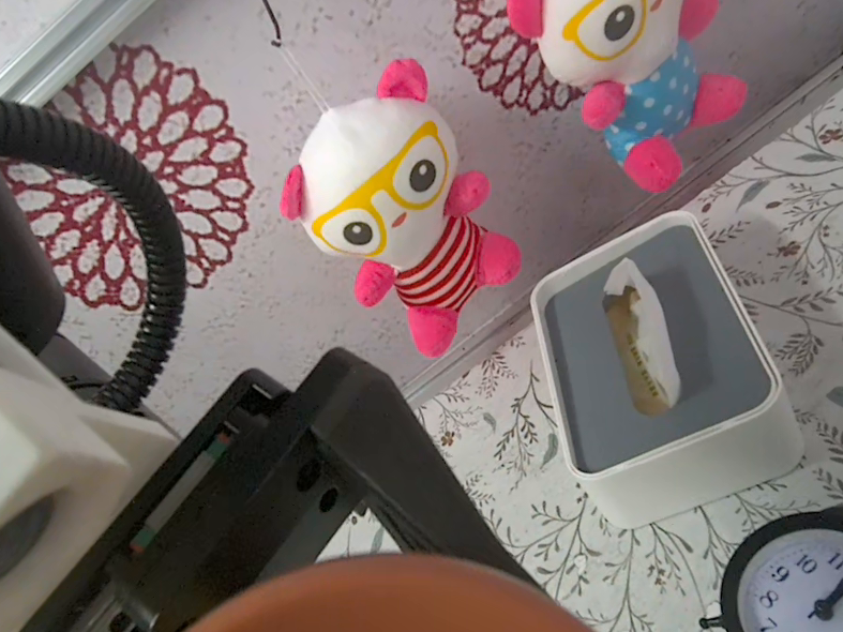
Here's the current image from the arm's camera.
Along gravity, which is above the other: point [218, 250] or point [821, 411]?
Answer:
point [218, 250]
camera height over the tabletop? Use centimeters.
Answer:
about 39.9 centimeters
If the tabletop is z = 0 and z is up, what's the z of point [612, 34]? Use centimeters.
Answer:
about 15.8 centimeters
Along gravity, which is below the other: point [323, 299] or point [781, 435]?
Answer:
point [781, 435]
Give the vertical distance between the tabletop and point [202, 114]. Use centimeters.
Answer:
about 27.0 centimeters
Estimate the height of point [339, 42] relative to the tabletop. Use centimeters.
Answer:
about 24.6 centimeters
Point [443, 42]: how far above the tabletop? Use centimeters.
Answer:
about 19.5 centimeters
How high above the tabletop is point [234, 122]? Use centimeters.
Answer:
about 25.0 centimeters
